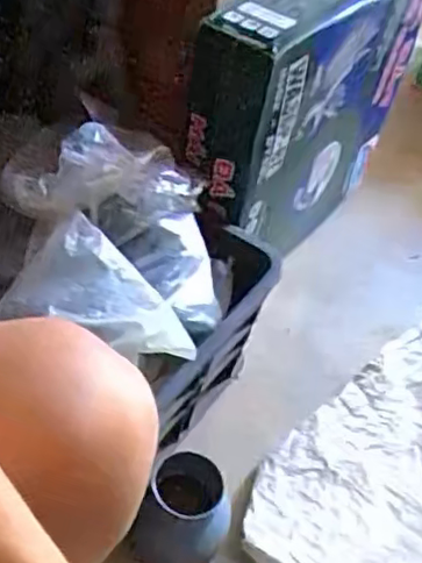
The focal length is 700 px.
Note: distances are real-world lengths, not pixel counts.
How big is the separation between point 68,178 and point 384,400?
0.459m

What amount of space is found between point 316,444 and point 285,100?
0.359 m

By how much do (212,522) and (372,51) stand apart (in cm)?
55.4

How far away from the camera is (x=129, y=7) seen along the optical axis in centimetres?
65.4

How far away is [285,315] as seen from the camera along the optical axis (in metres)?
0.941

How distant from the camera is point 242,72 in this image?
669 millimetres

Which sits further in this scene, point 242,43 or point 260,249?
point 260,249

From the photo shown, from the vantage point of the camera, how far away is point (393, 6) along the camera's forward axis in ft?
2.681

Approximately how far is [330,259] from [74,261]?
1.753 feet

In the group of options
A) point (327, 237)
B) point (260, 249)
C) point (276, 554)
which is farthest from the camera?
point (327, 237)

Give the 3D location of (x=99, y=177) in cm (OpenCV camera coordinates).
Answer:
(-9.7, -9.0, 60.3)

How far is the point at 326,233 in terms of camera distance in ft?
3.416

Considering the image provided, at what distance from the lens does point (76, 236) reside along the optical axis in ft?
1.938

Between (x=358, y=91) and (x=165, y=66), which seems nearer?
(x=165, y=66)

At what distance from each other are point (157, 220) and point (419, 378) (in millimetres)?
405

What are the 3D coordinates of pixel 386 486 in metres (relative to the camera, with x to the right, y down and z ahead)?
(0.180, 0.213, 0.745)

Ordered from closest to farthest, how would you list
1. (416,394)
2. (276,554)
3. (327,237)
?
(276,554) < (416,394) < (327,237)

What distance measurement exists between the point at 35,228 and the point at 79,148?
0.082m

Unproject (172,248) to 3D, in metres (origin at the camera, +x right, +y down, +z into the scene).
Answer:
(-0.037, -0.031, 0.662)

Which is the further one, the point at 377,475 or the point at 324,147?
the point at 324,147

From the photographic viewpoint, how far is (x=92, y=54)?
694mm

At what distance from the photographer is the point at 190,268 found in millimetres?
666

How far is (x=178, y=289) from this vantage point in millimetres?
656
